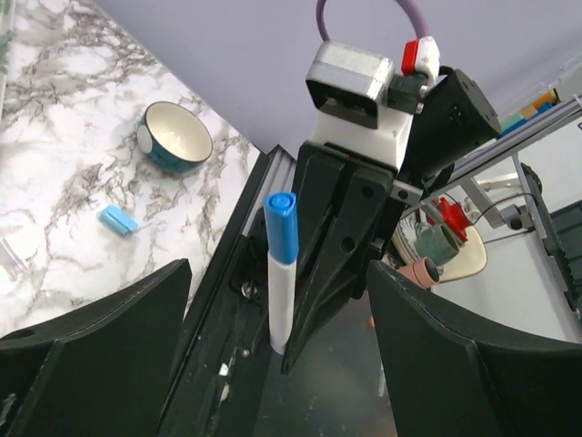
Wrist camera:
### Tell me the distance from the camera to the point at (372, 408). (in m) Leave out the unit.
0.651

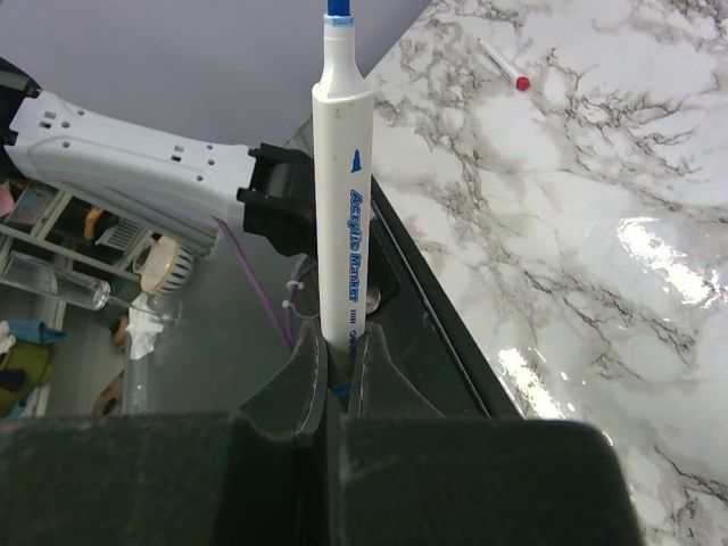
### Tell me the distance from the camera to the point at (15, 393). (in m) Leave out the unit.
1.696

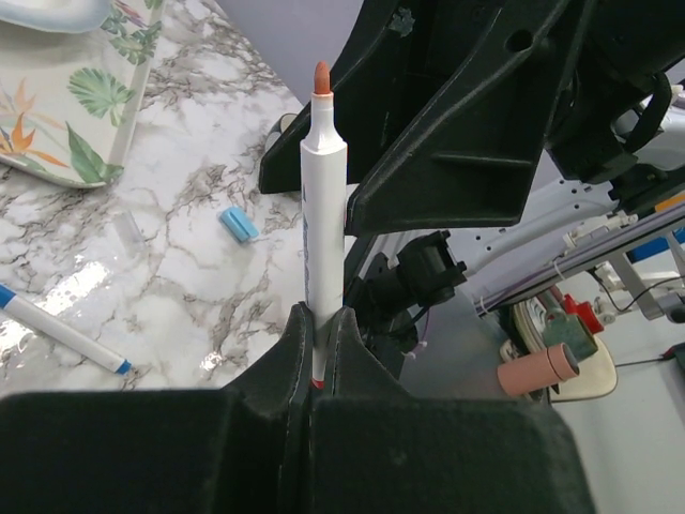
### Tell me the distance from the camera to the point at (193, 376). (in m) Leave out the unit.
0.368

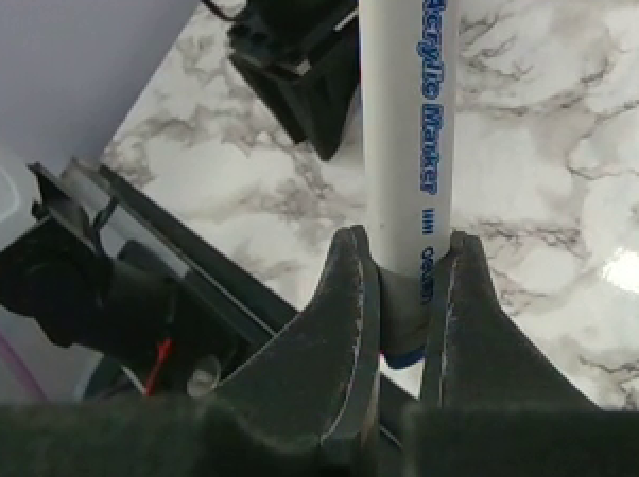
### Tell me the distance from the camera to the point at (300, 382). (in m) Leave out the unit.
0.087

